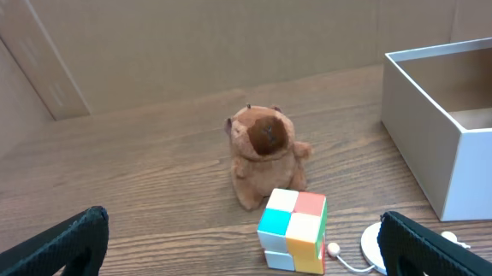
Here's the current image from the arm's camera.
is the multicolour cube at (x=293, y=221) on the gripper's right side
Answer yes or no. yes
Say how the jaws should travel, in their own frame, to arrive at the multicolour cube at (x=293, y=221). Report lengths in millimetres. The hand-frame displacement from the fingertips to the multicolour cube at (x=293, y=221) is 40 mm to the right, 103 mm down and 100 mm forward.
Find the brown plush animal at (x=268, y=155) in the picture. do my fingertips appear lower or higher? The fingertips are lower in the picture.
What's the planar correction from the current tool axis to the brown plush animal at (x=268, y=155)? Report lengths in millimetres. Move the gripper 23 mm to the right and 80 mm down.
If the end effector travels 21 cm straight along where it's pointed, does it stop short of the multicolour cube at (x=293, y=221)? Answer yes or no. no
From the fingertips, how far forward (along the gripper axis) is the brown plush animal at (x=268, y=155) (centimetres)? The brown plush animal at (x=268, y=155): 16.4 cm.
